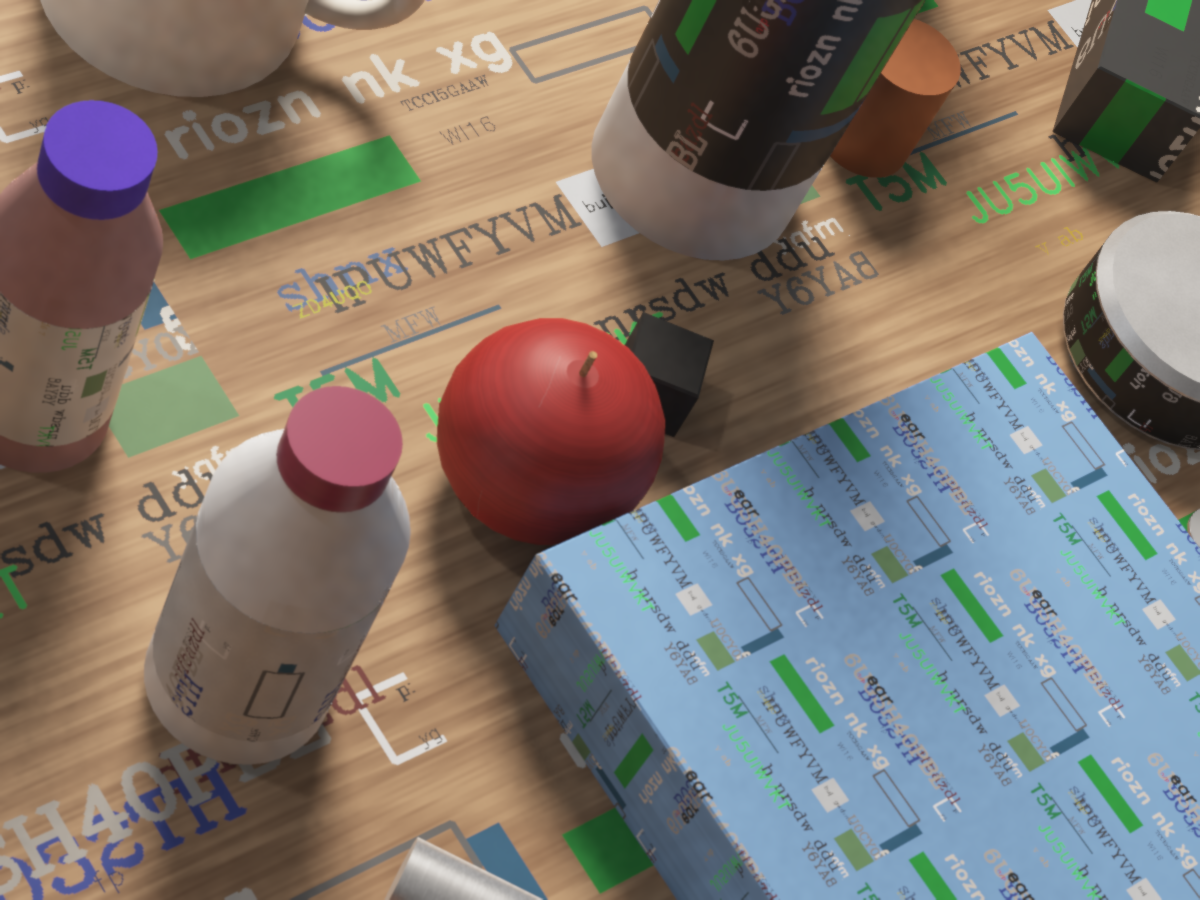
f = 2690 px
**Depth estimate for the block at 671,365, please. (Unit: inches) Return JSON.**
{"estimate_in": 34.2}

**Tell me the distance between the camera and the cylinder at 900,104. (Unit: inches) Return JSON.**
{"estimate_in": 37.2}

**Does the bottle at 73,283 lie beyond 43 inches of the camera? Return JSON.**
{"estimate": false}

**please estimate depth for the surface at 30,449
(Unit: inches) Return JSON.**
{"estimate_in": 31.2}

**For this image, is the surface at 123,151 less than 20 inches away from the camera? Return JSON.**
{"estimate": false}

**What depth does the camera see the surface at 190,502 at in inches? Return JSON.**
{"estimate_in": 32.1}

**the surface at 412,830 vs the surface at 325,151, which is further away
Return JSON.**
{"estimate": "surface at 325,151"}

